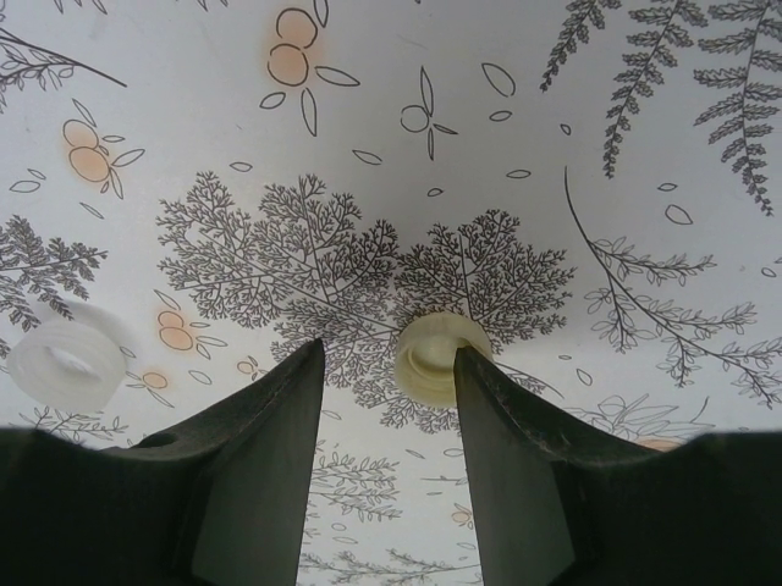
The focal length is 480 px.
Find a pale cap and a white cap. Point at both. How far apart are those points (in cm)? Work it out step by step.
Pale cap: at (438, 358), depth ≈ 15.2 cm
White cap: at (67, 363), depth ≈ 15.6 cm
Difference across the image ≈ 12.1 cm
Depth difference = 15.6 - 15.2 = 0.4 cm
Distance = √(difference across the image² + depth difference²) = √(12.1² + 0.4²) = 12.1 cm
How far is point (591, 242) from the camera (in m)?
0.13
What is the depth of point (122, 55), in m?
0.11
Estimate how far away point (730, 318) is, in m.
0.14
